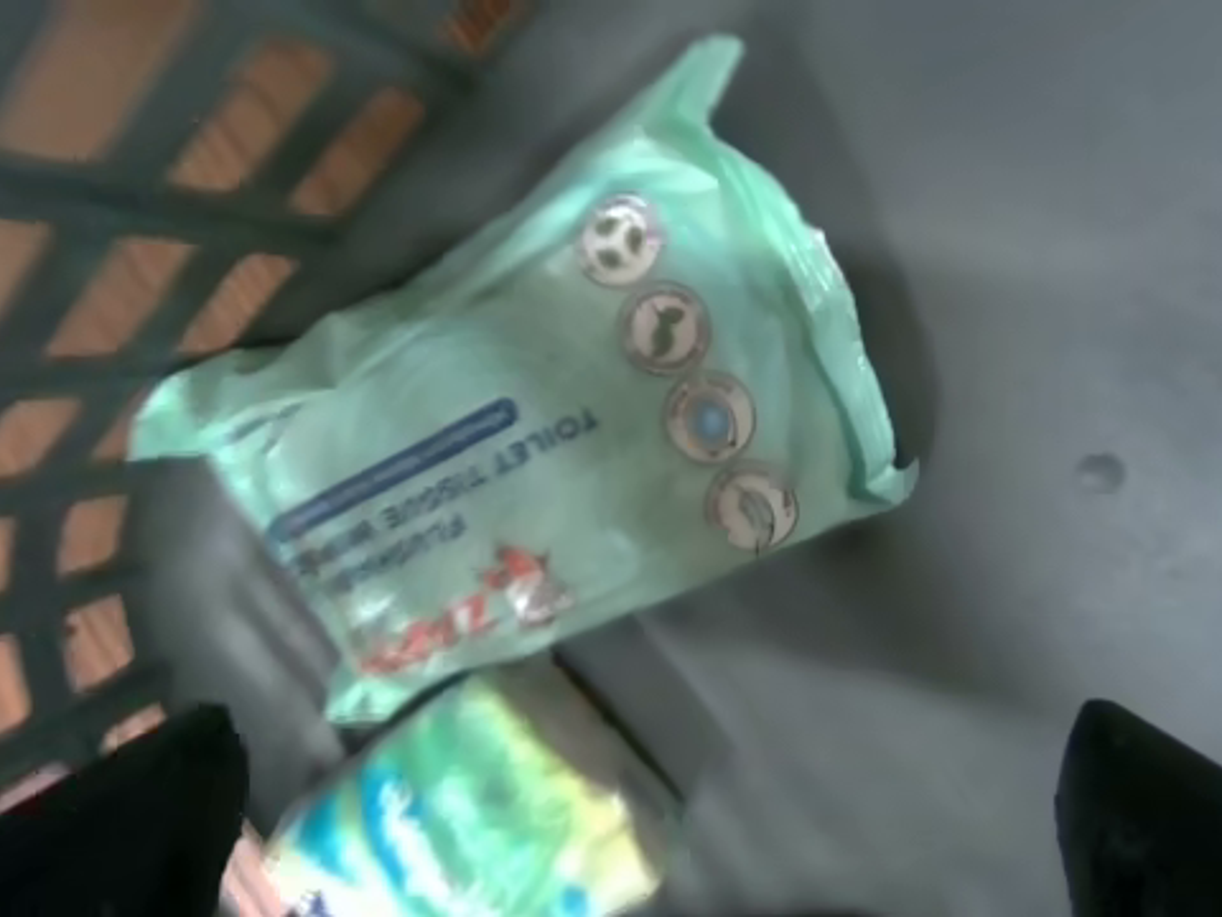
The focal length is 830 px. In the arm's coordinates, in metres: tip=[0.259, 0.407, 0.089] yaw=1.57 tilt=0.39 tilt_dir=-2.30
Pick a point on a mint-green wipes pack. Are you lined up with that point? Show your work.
Mint-green wipes pack: pixel (530, 434)
Going straight down, the gripper lands at: (707, 573)
Gap right in the image: about -0.024 m
Gap up in the image: about 0.030 m
Image right, in the arm's axes = (cos(yaw), sin(yaw)) = (cos(1.57), sin(1.57)) = (0.001, 1.000)
Image up, in the arm's axes = (-sin(yaw), cos(yaw)) = (-1.000, 0.001)
Move = gap right * image right + gap up * image up = -0.024 * (0.001, 1.000) + 0.030 * (-1.000, 0.001) = (-0.030, -0.024) m
Target = tip + move = (0.259, 0.407) + (-0.030, -0.024) = (0.229, 0.383) m
Length of the move = sqrt((-0.030)^2 + (-0.024)^2) = 0.038 m
Lined up (within 0.02 m)? 0.038 >= 0.02, so no
